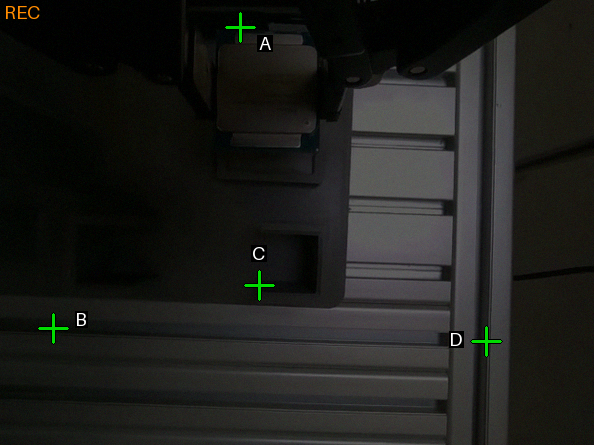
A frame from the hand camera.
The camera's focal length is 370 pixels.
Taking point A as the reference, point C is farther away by five centimetres.
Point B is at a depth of twenty-two centimetres.
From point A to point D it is twenty-two centimetres.
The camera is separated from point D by twenty-two centimetres.
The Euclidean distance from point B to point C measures thirteen centimetres.
